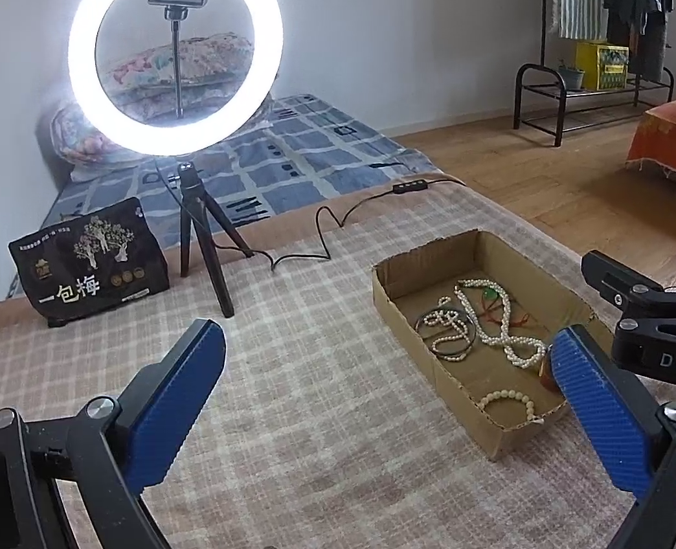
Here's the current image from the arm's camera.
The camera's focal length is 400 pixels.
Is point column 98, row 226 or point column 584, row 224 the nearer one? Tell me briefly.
Looks like point column 98, row 226.

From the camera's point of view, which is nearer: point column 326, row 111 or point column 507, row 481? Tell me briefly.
That's point column 507, row 481.

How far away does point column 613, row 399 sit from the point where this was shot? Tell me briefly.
That's 2.9in.

